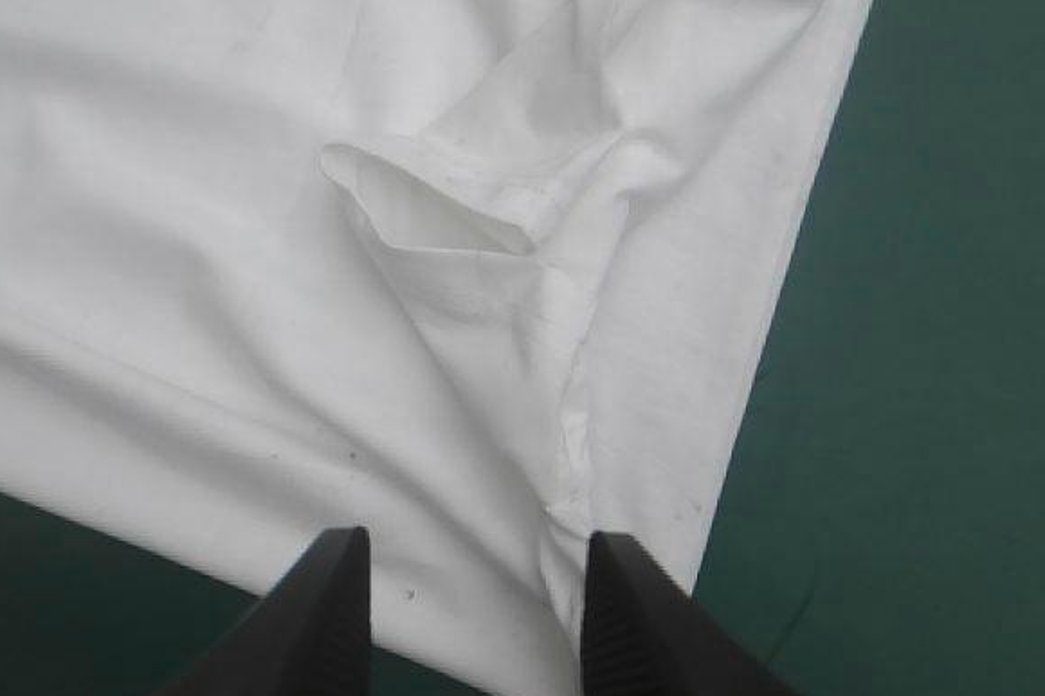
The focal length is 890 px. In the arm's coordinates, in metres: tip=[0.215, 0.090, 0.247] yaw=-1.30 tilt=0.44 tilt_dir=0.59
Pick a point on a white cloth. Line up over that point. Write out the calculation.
White cloth: at (478, 347)
Spot straight below the gripper: (543, 490)
Error right in the image: about -0.023 m
Error up in the image: about 0.046 m
Image right, in the arm's axes = (cos(yaw), sin(yaw)) = (cos(-1.30), sin(-1.30)) = (0.267, -0.964)
Image up, in the arm's axes = (-sin(yaw), cos(yaw)) = (0.964, 0.267)
Move = error right * image right + error up * image up = -0.023 * (0.267, -0.964) + 0.046 * (0.964, 0.267) = (0.038, 0.034) m
Goal = tip + move = (0.215, 0.090) + (0.038, 0.034) = (0.253, 0.124) m
Length of the move = sqrt(0.038^2 + 0.034^2) = 0.051 m
Lined up to begin with (within 0.02 m)? 0.051 >= 0.02, so no
